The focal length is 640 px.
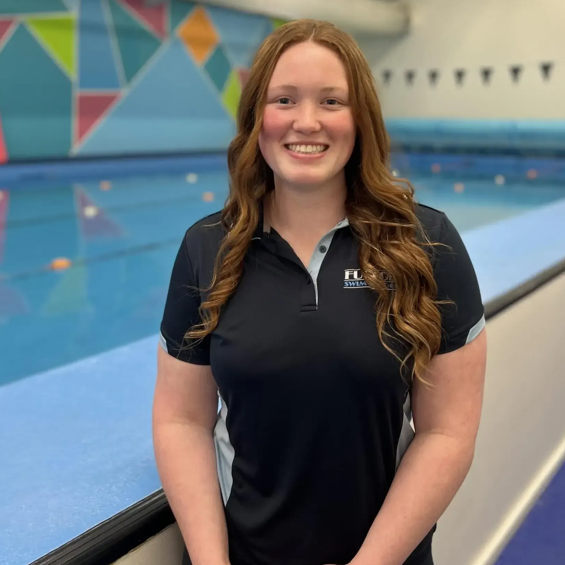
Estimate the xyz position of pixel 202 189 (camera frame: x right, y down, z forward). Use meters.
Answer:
(-0.75, -0.87, 5.97)

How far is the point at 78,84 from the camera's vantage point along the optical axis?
6.81 meters

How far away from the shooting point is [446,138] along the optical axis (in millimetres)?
7668

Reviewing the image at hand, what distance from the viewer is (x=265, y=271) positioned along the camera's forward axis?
75cm

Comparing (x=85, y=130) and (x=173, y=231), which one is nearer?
(x=173, y=231)

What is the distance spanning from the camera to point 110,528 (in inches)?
28.2

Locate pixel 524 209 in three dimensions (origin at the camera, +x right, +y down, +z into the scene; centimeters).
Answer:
(188, -57, 491)

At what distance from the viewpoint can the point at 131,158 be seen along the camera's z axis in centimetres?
723

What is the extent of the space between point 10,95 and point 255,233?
20.8 ft

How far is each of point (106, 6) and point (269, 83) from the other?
6990 mm

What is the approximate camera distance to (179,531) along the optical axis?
32.3 inches

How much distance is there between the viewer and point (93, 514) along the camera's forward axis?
75 cm

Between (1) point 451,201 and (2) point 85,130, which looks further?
(2) point 85,130

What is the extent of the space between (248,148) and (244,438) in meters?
0.34

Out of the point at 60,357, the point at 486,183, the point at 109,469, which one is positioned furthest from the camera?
the point at 486,183

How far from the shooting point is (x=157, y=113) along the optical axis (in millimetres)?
7620

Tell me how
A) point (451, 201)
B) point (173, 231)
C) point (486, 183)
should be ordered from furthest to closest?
point (486, 183) → point (451, 201) → point (173, 231)

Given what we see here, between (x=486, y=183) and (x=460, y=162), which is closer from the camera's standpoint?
(x=486, y=183)

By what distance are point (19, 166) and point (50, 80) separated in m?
1.00

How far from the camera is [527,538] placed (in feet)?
5.11

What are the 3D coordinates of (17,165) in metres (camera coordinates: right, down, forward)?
(-2.59, -1.14, 6.27)

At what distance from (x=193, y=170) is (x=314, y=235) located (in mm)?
6917

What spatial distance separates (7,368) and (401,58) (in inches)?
337
